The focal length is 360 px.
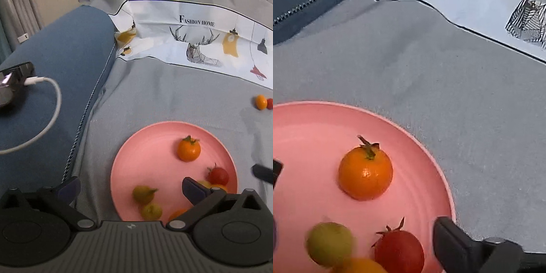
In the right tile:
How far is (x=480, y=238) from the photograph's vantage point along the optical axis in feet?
0.832

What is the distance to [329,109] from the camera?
0.288 m

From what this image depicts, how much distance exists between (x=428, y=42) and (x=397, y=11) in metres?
0.069

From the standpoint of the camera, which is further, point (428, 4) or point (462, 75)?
point (428, 4)

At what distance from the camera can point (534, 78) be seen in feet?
1.307

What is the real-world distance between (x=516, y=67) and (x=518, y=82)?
0.027 metres

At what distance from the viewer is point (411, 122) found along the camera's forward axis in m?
0.327

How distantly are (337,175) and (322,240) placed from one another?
0.061 metres

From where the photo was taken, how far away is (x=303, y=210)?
0.799 feet

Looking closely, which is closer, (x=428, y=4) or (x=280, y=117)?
(x=280, y=117)

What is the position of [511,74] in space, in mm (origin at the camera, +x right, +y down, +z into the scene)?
(116, -69, 395)

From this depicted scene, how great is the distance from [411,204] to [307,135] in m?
0.101

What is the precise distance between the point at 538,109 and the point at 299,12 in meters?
0.289

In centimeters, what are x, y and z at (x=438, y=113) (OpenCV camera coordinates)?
(2.7, -2.1, 33.8)

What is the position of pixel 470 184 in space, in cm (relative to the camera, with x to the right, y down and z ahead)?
(4.9, 3.8, 28.7)

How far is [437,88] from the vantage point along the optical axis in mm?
362

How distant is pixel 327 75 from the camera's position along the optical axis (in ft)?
1.130

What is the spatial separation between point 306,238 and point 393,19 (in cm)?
29.6

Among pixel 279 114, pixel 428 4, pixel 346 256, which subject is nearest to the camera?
pixel 346 256

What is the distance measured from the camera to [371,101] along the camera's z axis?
1.103 ft

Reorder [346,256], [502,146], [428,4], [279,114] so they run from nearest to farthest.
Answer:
[346,256]
[279,114]
[502,146]
[428,4]

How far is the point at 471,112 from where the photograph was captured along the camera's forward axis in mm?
345

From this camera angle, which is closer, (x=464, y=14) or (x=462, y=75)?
(x=462, y=75)
